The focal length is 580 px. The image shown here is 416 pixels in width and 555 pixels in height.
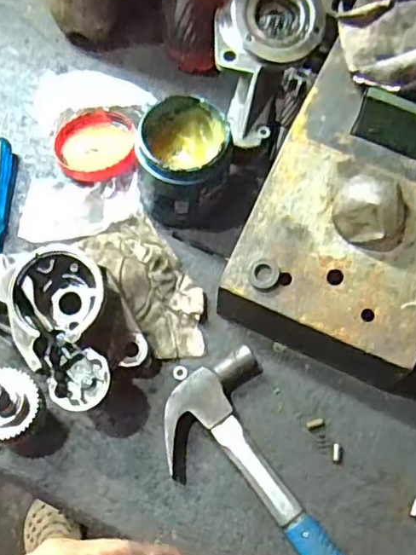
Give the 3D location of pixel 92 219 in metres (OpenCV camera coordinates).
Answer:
(-0.121, -0.060, 0.607)

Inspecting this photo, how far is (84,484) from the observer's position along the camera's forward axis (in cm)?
51.9

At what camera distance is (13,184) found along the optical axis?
63.1 centimetres

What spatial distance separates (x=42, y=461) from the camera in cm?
53.0

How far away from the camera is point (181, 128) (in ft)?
1.953

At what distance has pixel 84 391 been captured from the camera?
500mm

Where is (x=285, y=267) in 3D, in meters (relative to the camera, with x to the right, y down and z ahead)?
(0.067, -0.008, 0.512)

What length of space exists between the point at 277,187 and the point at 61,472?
32.7 centimetres

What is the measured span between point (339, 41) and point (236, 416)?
0.364 meters

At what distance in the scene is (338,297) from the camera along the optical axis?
1.660 feet

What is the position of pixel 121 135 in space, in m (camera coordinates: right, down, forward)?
(-0.097, -0.158, 0.657)

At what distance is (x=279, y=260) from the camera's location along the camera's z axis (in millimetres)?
513

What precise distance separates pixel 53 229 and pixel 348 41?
0.338m

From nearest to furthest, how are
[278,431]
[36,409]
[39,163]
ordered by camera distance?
[36,409] → [278,431] → [39,163]

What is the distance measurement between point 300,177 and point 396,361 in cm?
17.9

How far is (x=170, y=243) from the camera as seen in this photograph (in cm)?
60.8

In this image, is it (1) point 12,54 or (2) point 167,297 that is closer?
(2) point 167,297

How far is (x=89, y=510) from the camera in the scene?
511mm

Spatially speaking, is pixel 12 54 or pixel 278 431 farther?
pixel 12 54

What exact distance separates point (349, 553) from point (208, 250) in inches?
12.65

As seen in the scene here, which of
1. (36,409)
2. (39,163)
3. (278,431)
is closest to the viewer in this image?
(36,409)

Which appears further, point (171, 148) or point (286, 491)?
point (171, 148)

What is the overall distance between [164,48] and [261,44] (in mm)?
171
